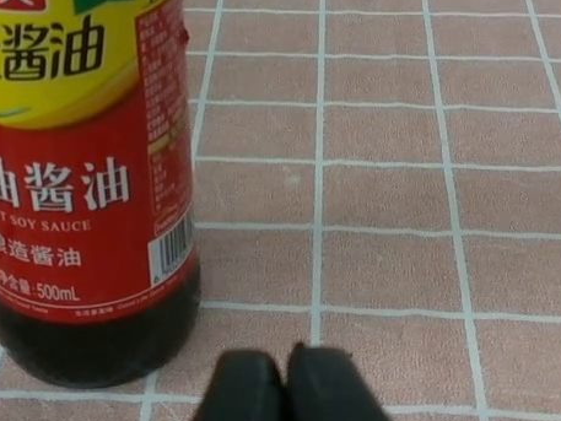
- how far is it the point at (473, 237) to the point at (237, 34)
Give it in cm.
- Approx. 16.9 cm.
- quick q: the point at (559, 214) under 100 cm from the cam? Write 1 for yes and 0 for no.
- 1
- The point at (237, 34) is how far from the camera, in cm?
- Approx. 51.2 cm.
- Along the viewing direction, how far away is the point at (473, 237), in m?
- Approx. 0.400 m.
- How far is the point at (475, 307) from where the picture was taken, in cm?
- Approx. 37.1 cm.
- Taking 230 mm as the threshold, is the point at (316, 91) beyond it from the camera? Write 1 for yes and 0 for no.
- 1
